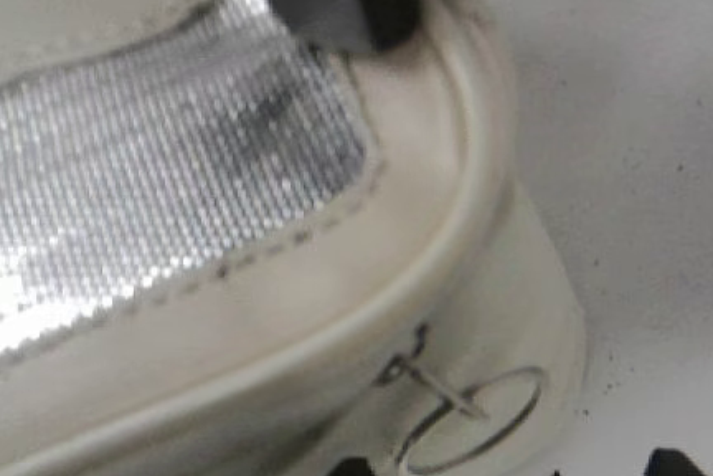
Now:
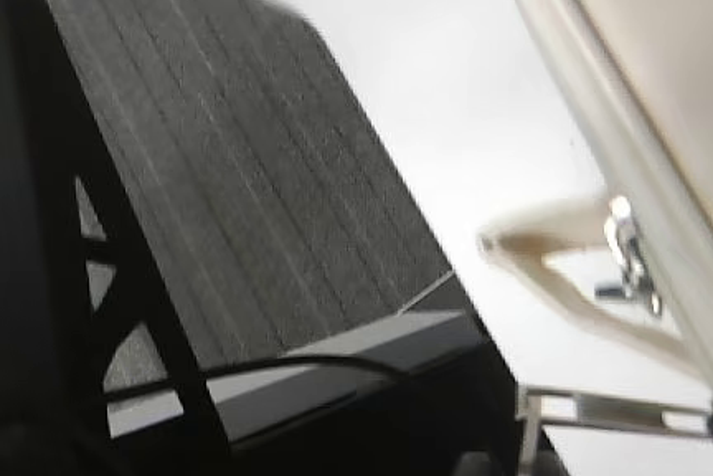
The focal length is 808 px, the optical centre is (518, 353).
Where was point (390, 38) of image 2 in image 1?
out of view
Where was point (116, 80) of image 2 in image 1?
out of view
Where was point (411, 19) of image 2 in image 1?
out of view
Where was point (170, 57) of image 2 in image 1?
out of view
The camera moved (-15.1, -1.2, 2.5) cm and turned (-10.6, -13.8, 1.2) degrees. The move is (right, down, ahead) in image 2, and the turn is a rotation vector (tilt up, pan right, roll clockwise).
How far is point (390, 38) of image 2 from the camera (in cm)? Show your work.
Same point in image 1: out of view, so can't triangulate
Estimated depth: about 29.4 cm
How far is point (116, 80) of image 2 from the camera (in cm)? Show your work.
Same point in image 1: out of view, so can't triangulate
Estimated depth: about 159.8 cm
